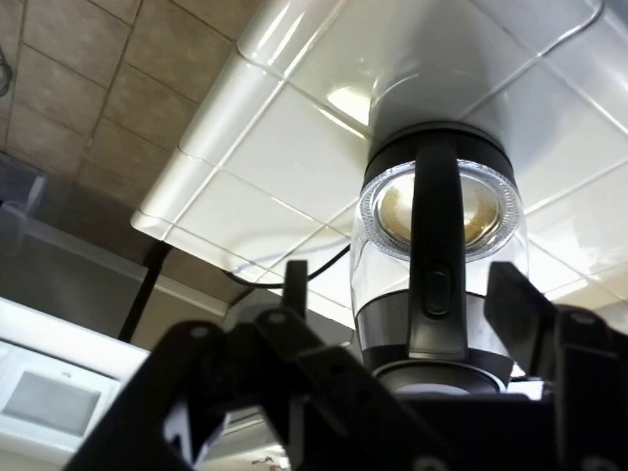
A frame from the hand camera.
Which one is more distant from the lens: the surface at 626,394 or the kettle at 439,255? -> The kettle at 439,255.
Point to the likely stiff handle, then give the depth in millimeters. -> 436,223, 317 mm
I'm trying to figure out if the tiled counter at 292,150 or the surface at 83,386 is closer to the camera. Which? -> The tiled counter at 292,150.
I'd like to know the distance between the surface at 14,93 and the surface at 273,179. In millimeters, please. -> Around 1701 mm.
